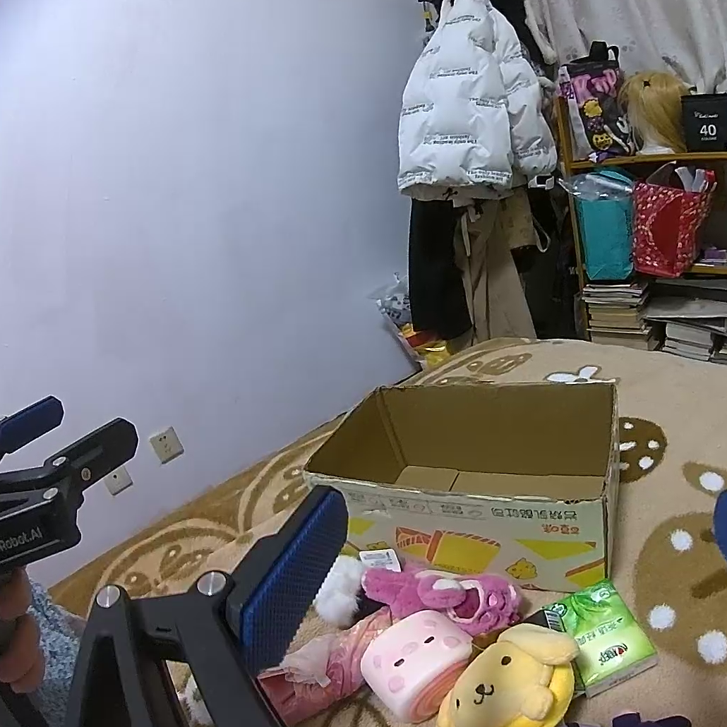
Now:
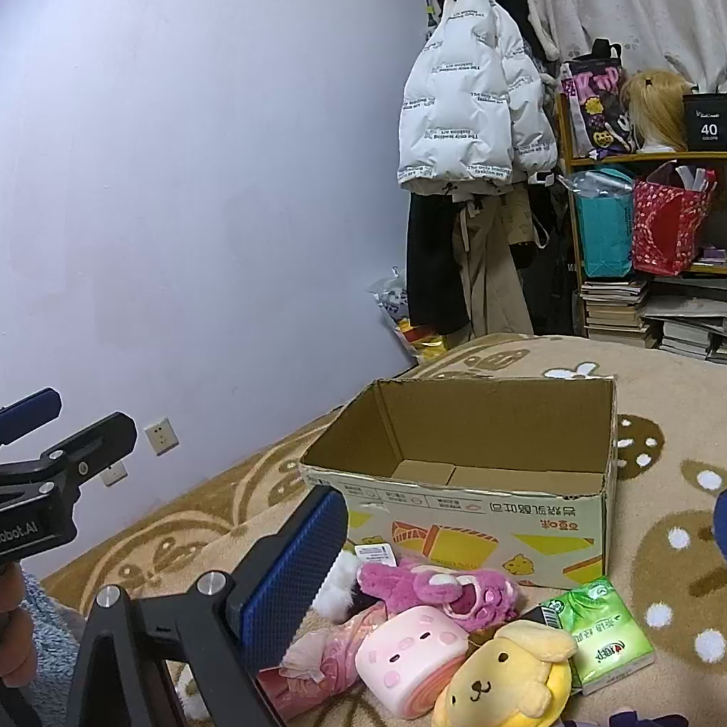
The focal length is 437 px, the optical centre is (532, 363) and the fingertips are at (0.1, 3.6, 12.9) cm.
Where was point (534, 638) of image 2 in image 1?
[536, 642]
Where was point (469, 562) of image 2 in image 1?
[472, 567]
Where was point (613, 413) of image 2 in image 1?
[614, 416]
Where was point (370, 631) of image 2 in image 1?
[375, 636]
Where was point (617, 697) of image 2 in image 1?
[620, 700]
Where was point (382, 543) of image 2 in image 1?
[386, 549]
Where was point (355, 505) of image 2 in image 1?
[358, 511]
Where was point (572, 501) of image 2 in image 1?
[573, 505]
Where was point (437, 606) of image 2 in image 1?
[441, 611]
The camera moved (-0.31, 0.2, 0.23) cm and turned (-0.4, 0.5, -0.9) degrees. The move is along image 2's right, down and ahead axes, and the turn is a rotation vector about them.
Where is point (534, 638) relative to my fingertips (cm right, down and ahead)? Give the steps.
In image 1: (536, 642)
Lens distortion: too large to triangulate
Depth by eye ≈ 19.8 cm
Right of the camera ≈ 0.1 cm
Down from the camera ≈ 14.6 cm
Offset = (right, down, depth) − fingertips = (0.1, 14.6, 19.8) − (0.1, 3.6, 12.9) = (0.0, 11.0, 6.9) cm
Would the fingertips close on that exact spot? no
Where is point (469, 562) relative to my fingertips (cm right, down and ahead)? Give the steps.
In image 1: (472, 567)
Lens distortion: too large to triangulate
Depth by eye ≈ 31.7 cm
Right of the camera ≈ -4.9 cm
Down from the camera ≈ 15.8 cm
Offset = (right, down, depth) − fingertips = (-4.9, 15.8, 31.7) − (0.1, 3.6, 12.9) = (-5.0, 12.2, 18.8) cm
Would the fingertips close on that exact spot? no
